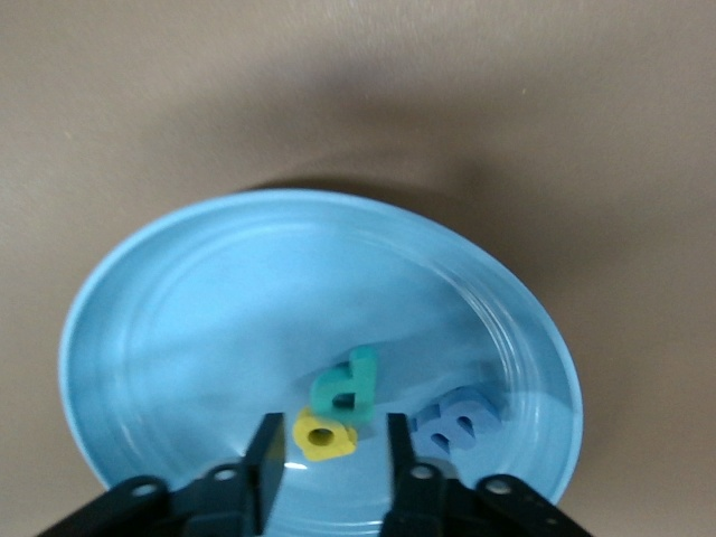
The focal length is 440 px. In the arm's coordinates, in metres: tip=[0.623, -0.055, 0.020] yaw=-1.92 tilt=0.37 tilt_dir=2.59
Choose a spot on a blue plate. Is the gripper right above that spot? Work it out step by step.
Blue plate: pixel (205, 327)
Spot straight below the gripper: (338, 412)
Offset right in the image ~ -0.052 m
Offset up in the image ~ 0.034 m
Image right, in the arm's axes = (cos(yaw), sin(yaw)) = (cos(-1.92), sin(-1.92)) = (-0.342, -0.940)
Image up, in the arm's axes = (-sin(yaw), cos(yaw)) = (0.940, -0.342)
Move = offset right * image right + offset up * image up = -0.052 * (-0.342, -0.940) + 0.034 * (0.940, -0.342) = (0.050, 0.037) m
Target = tip + move = (0.623, -0.055) + (0.050, 0.037) = (0.673, -0.018) m
Distance to move = sqrt(0.050**2 + 0.037**2) = 0.062 m
Lined up (within 0.02 m)? 0.062 >= 0.02, so no
